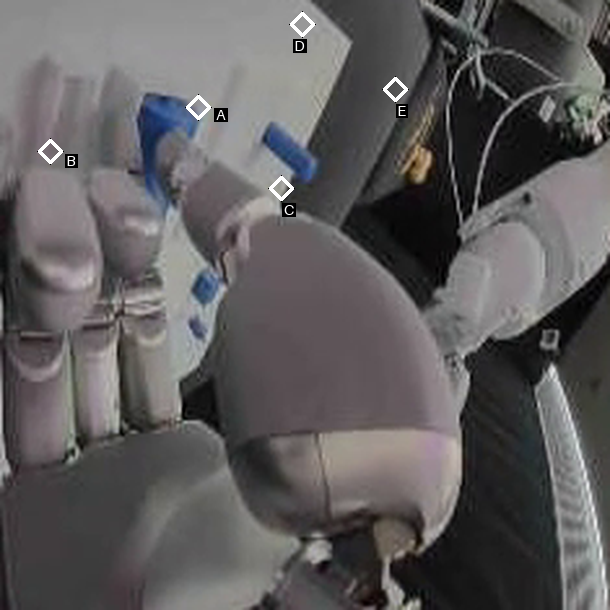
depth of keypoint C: 0.34 metres.
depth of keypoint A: 0.17 metres.
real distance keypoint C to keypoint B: 0.25 metres.
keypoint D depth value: 0.21 metres.
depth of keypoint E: 0.52 metres.
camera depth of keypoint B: 0.11 metres.
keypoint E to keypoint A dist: 0.45 metres.
